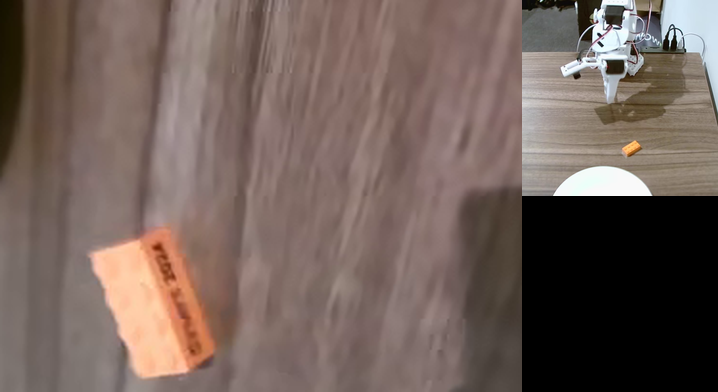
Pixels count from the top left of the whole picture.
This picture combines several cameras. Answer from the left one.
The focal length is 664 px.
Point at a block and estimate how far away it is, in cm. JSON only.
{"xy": [152, 302], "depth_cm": 16.4}
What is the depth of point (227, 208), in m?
0.159
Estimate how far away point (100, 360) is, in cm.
19.6
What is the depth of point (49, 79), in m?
0.179
